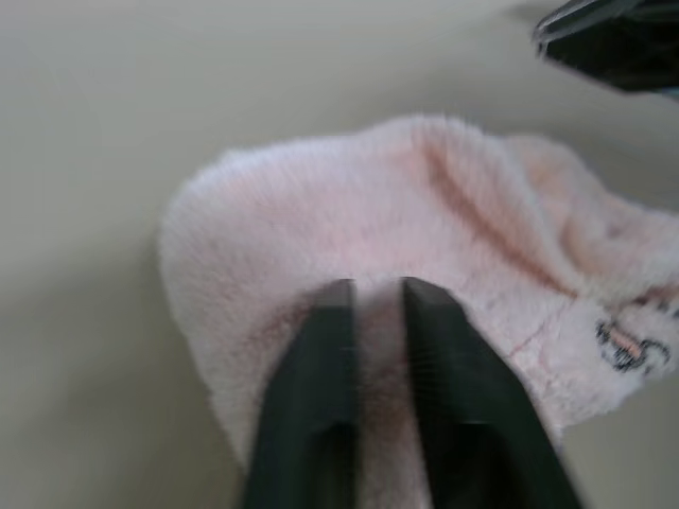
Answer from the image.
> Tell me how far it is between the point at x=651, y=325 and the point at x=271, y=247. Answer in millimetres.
107 millimeters.
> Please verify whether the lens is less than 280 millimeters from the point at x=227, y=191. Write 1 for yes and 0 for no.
1
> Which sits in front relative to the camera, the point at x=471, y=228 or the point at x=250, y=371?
The point at x=250, y=371.
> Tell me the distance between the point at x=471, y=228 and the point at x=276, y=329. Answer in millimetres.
68 millimeters.
